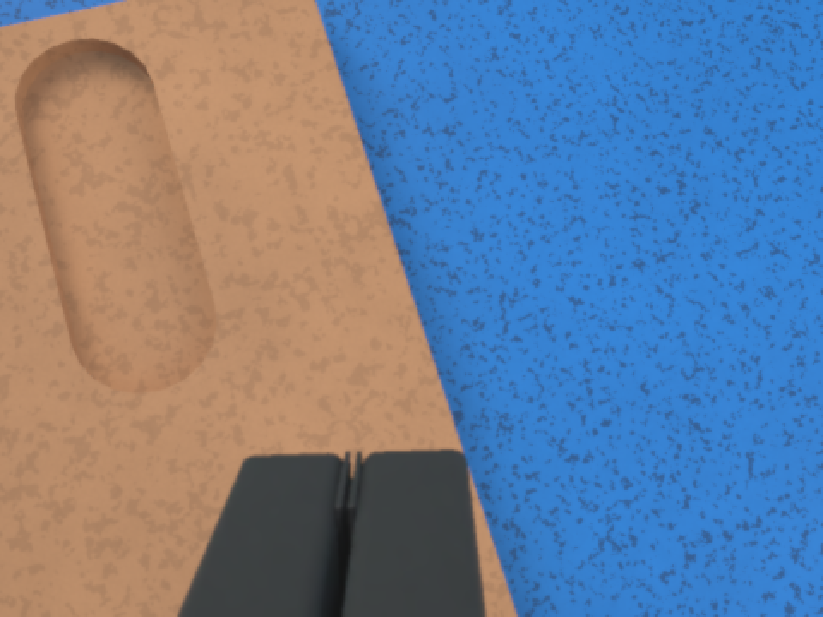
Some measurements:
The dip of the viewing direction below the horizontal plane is 74°.
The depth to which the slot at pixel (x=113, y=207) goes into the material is 6 mm.
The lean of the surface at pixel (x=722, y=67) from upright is 90°.
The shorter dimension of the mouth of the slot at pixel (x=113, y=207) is 31 mm.
